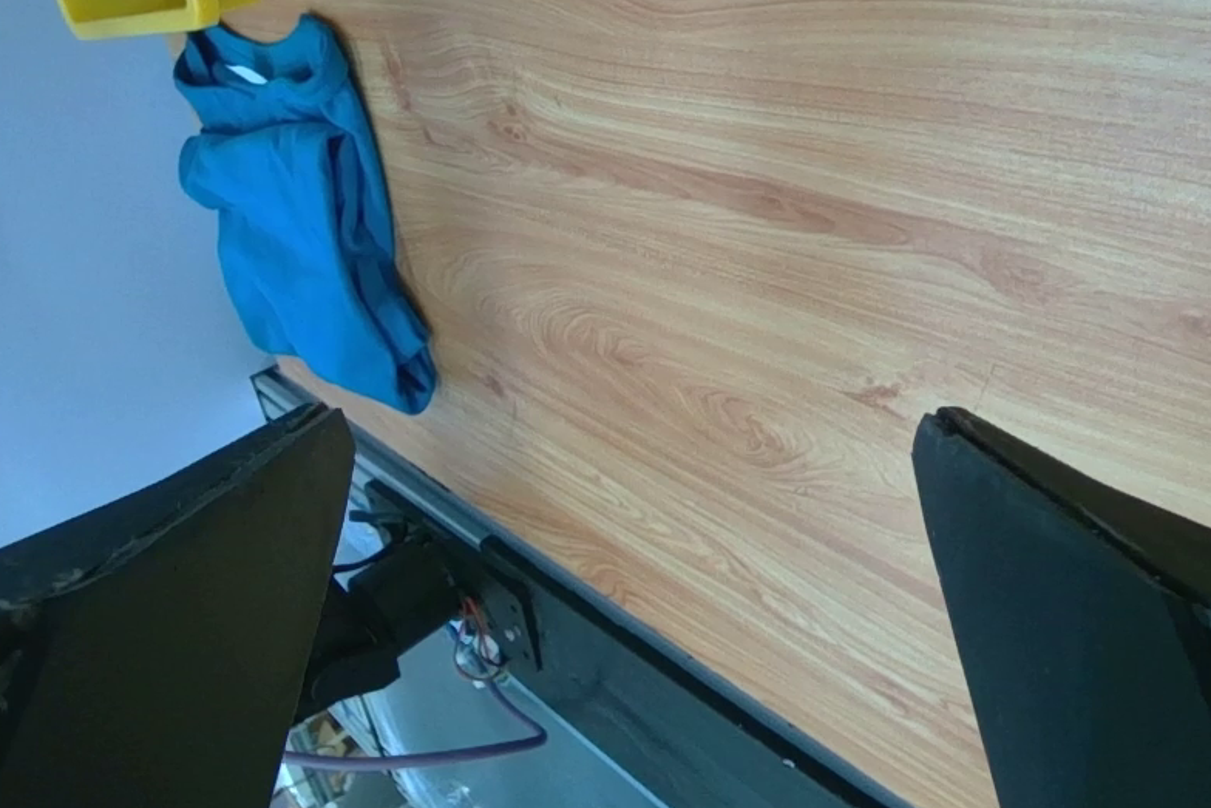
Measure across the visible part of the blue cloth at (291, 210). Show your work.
Real span ≈ 21.7 cm
Opposite edges: (244, 39), (340, 384)
Span in pixels = √((340 - 244)² + (384 - 39)²) = 358 px
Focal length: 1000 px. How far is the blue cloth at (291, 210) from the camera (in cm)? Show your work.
Distance = focal length × real span / span in pixels = 1000 × 21.7 / 358 = 60.6 cm
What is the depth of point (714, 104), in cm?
33.3
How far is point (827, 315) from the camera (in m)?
0.336
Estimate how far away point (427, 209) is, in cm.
51.9
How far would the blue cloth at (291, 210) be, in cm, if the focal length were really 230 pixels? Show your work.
Distance = focal length × real span / span in pixels = 230 × 21.7 / 358 = 13.9 cm
